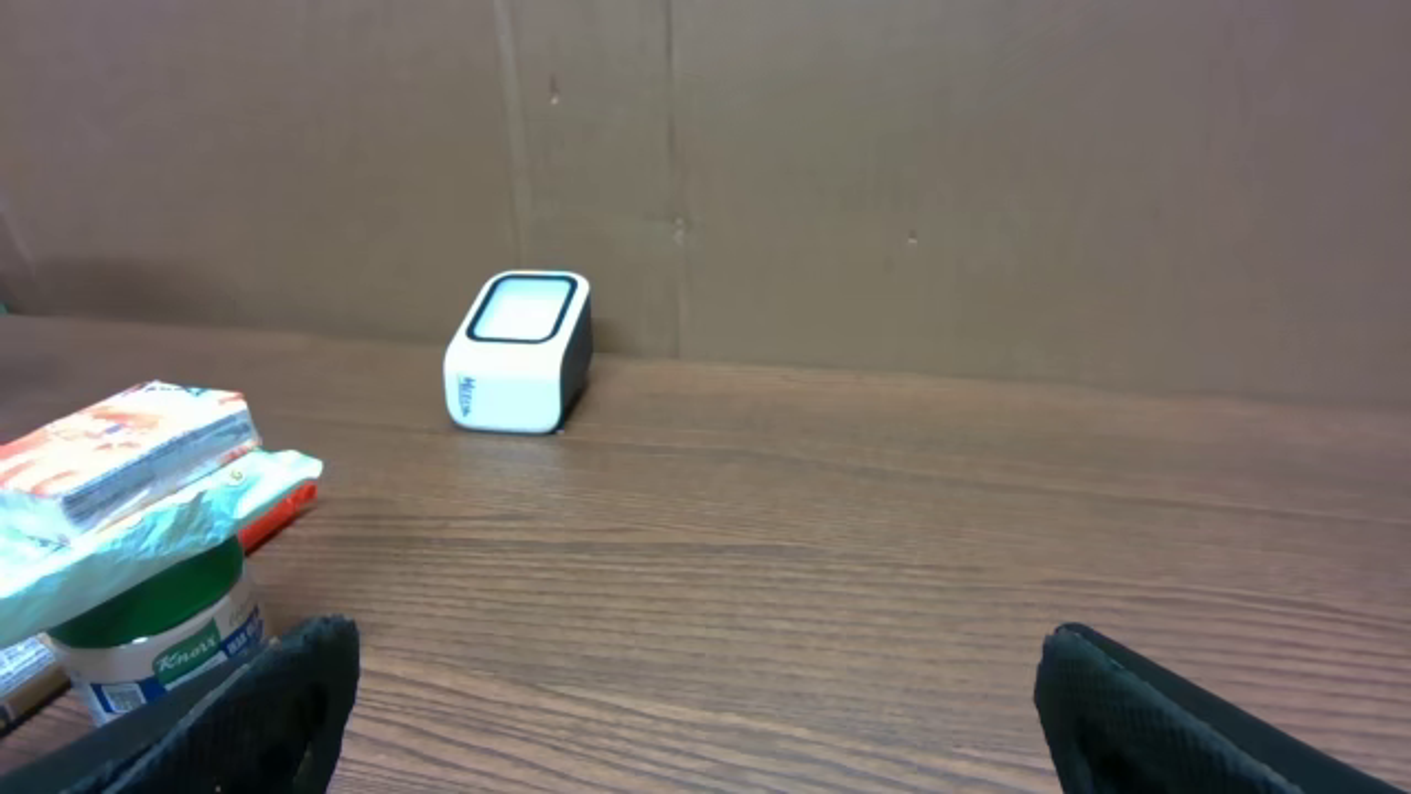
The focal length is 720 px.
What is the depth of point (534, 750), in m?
0.288
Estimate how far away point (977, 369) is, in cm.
59.8
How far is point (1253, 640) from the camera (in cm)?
33.1
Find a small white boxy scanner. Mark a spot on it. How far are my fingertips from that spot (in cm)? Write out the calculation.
Where the fingertips would meet: pixel (697, 655), depth: about 9.5 cm
Small white boxy scanner: pixel (521, 345), depth: about 52.0 cm
Ahead = object depth - fingertip depth = 52.0 - 9.5 = 42.5 cm
Right of the fingertips: about -12.9 cm
Down from the fingertips: about -6.9 cm
Distance = sqrt(ahead^2 + right^2 + down^2) = sqrt(42.5^2 + (-12.9)^2 + (-6.9)^2) = 44.9 cm
